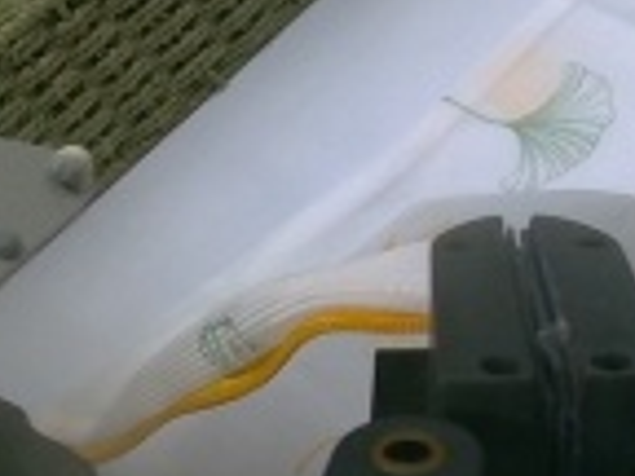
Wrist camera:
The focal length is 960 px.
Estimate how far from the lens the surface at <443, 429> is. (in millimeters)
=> 73mm
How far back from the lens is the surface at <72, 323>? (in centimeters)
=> 34.8cm
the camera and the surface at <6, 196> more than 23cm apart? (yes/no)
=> No
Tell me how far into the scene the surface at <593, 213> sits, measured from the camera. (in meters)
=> 0.284m
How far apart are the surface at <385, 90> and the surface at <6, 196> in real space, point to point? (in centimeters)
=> 24.0cm
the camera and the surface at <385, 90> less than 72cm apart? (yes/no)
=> Yes
